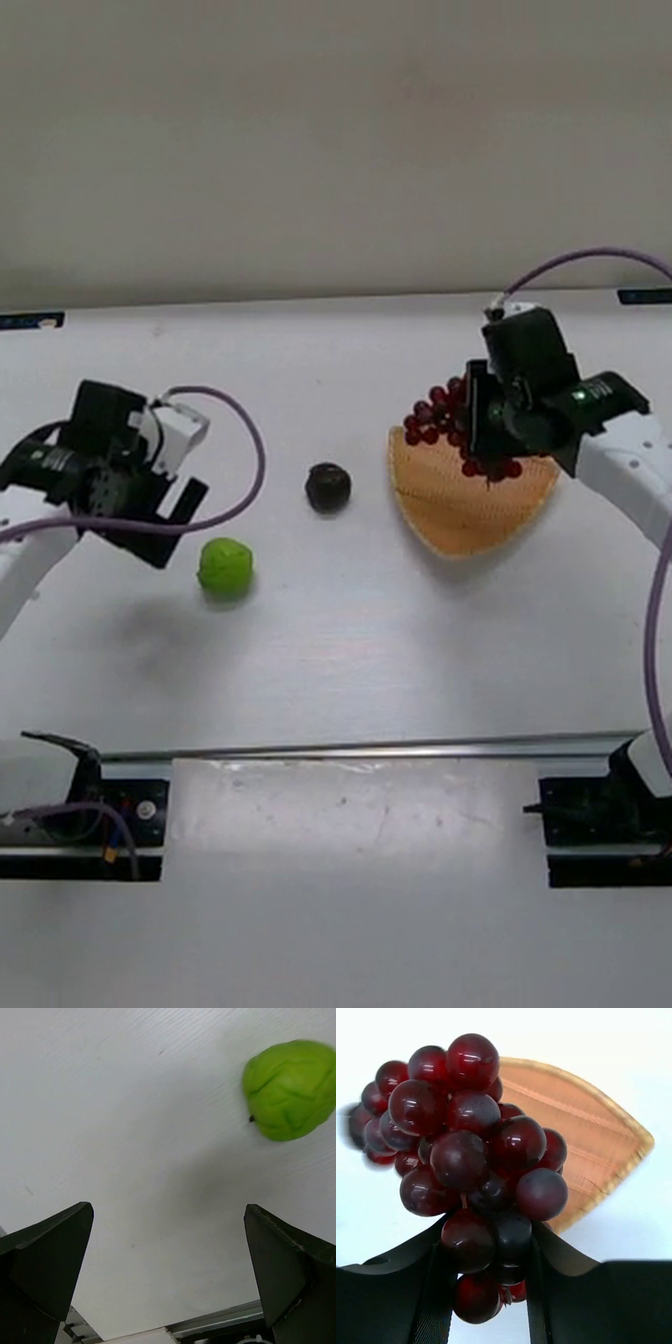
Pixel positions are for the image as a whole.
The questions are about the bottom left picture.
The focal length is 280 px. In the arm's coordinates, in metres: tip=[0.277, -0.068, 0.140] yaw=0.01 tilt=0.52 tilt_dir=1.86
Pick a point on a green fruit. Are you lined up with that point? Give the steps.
Green fruit: at (294, 1088)
Spot straight below the gripper: (192, 1146)
Gap right in the image ≈ 0.071 m
Gap up in the image ≈ 0.059 m
Image right, in the arm's axes = (cos(yaw), sin(yaw)) = (cos(0.01), sin(0.01)) = (1.000, 0.010)
Image up, in the arm's axes = (-sin(yaw), cos(yaw)) = (-0.010, 1.000)
Move = gap right × image right + gap up × image up = 0.071 × (1.000, 0.010) + 0.059 × (-0.010, 1.000) = (0.070, 0.060) m
Target = tip + move = (0.277, -0.068) + (0.070, 0.060) = (0.347, -0.008) m
Distance to move = √(0.070² + 0.060²) = 0.092 m
Lined up (within 0.02 m)? 0.092 ≥ 0.02, so no
